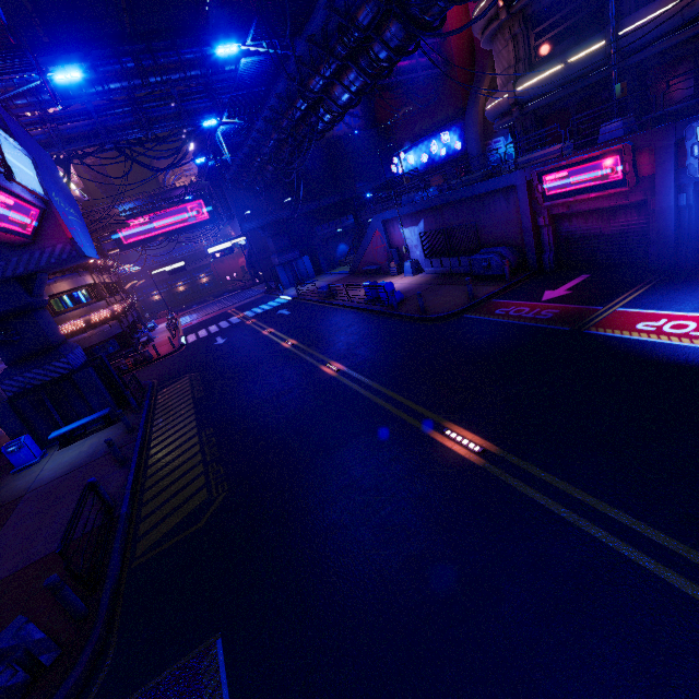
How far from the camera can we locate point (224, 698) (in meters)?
4.89

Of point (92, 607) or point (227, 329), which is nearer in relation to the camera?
point (92, 607)

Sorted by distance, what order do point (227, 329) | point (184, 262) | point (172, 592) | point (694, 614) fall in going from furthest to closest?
point (184, 262), point (227, 329), point (172, 592), point (694, 614)

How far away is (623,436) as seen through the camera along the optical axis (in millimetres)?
6770

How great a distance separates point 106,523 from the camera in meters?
9.30

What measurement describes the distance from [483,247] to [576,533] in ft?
56.6

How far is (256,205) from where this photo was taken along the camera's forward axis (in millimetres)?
36625

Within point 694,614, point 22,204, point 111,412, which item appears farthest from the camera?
point 111,412

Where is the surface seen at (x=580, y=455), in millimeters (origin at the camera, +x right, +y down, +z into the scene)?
(4410, 2033, 6672)

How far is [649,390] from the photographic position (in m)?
7.65

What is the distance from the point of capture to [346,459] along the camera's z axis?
8.84 metres

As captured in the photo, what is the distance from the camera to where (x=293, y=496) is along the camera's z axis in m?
8.23

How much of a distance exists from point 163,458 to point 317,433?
590 centimetres

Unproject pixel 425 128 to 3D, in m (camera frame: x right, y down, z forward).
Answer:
(7.94, -23.14, 36.56)

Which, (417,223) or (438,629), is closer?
(438,629)

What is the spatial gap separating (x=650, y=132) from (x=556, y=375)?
9.24 meters

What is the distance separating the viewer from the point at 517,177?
1598 centimetres

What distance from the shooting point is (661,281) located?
1223cm

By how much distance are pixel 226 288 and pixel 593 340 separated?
69867mm

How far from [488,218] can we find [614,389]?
43.6 feet

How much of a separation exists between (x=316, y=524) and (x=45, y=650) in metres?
4.93

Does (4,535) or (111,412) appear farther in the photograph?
(111,412)

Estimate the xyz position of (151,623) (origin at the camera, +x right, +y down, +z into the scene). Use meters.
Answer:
(-3.61, 4.98, 6.36)
